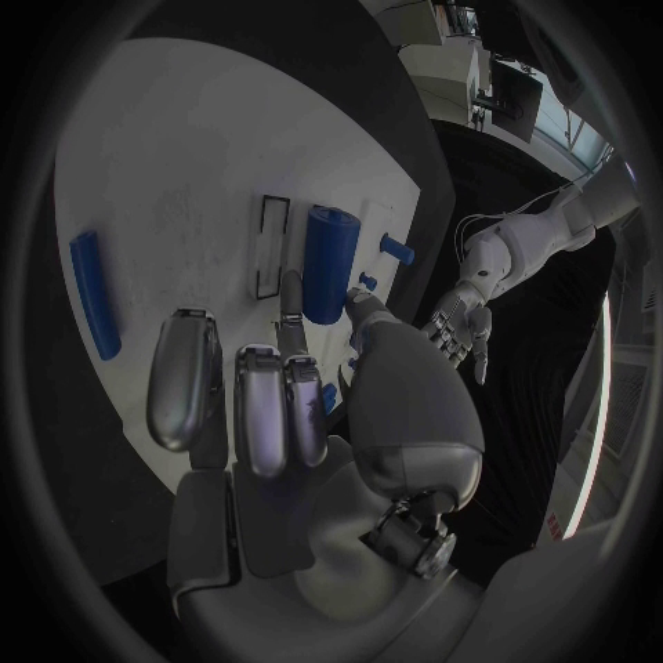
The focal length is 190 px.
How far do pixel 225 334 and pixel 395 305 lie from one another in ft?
1.168

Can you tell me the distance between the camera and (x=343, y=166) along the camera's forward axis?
134mm

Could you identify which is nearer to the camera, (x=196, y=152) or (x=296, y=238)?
(x=196, y=152)

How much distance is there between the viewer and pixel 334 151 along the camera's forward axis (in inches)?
4.78

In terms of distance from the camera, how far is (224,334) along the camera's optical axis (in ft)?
0.413

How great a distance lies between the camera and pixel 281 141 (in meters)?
0.091

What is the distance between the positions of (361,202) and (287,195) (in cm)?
8.7

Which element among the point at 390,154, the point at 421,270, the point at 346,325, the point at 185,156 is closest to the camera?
the point at 185,156

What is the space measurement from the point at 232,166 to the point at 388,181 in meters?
0.178

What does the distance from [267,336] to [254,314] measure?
24mm

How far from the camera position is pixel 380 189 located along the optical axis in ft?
0.594

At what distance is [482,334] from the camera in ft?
0.725

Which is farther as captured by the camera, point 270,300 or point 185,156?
point 270,300

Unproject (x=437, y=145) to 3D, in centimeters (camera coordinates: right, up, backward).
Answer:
(20.2, 27.1, -24.1)

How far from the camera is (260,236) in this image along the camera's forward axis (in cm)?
10.6

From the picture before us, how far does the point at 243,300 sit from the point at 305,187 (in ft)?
0.263

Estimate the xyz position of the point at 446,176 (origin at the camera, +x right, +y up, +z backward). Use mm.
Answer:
(289, 297, -334)

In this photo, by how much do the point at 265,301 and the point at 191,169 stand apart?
93mm

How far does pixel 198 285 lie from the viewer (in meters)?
0.096

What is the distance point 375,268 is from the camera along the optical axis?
0.240 meters

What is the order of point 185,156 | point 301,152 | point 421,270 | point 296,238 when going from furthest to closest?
point 421,270, point 296,238, point 301,152, point 185,156

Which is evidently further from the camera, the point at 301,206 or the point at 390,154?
the point at 390,154

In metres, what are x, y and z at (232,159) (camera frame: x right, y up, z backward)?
(-0.052, 0.075, -0.078)
